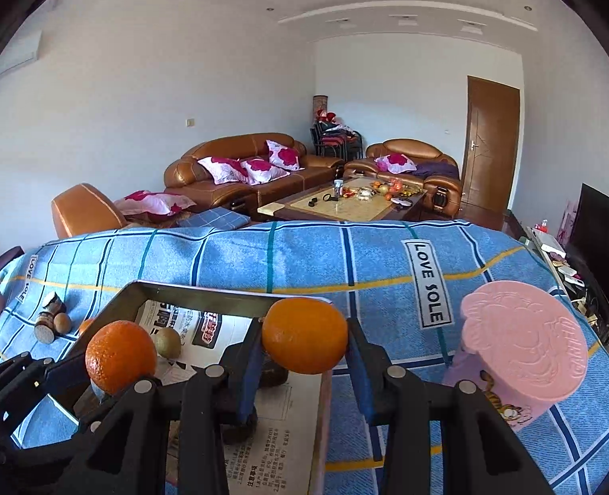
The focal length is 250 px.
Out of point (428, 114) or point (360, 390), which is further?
point (428, 114)

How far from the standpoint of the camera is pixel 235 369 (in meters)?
0.078

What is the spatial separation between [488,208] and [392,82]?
8.352 ft

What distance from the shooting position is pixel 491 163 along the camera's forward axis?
284.7cm

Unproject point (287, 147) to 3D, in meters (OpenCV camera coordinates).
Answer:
(-0.220, -1.296, 3.004)

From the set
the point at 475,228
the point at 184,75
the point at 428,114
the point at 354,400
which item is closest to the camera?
the point at 354,400

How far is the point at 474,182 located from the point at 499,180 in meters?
0.456

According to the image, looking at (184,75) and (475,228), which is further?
(184,75)

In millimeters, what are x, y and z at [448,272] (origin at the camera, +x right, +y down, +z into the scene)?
(149, 25, 223)

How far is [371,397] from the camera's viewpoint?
6.8 cm

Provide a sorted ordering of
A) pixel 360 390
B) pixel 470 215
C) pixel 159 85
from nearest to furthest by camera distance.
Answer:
pixel 360 390
pixel 159 85
pixel 470 215

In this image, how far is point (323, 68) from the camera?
11.667 feet

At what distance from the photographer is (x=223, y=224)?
1.278 m

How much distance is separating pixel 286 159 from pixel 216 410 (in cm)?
299.6

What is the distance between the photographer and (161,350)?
0.550ft

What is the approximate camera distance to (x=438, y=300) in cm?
20.6

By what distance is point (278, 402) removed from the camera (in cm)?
14.8

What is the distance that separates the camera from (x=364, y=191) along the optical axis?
1.745 metres

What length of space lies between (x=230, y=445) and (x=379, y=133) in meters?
4.210

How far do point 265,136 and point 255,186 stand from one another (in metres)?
1.156

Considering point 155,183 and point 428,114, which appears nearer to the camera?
point 155,183

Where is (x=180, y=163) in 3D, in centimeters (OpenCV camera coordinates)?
(-122.6, -84.6, 211.8)

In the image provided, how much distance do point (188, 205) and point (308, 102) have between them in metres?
3.280
